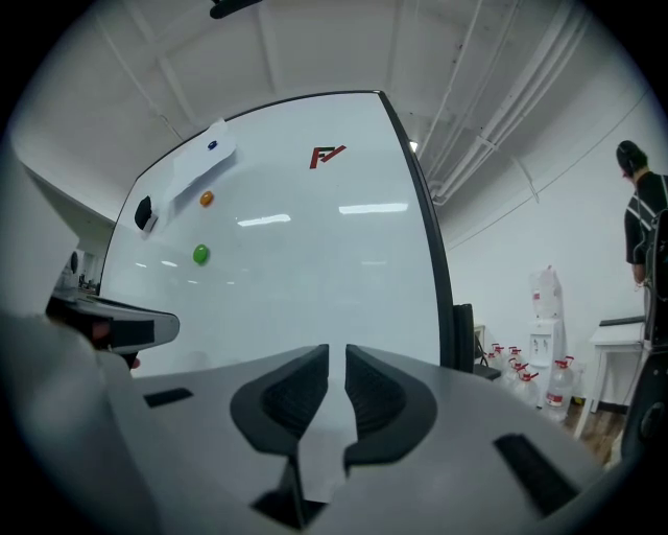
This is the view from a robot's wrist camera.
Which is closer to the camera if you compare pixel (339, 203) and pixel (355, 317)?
Pixel (355, 317), it seems.

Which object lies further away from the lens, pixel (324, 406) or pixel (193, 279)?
Pixel (193, 279) is further.

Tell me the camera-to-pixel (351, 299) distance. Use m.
The camera is 0.174 m from pixel (351, 299).

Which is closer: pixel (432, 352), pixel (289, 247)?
Should be pixel (432, 352).

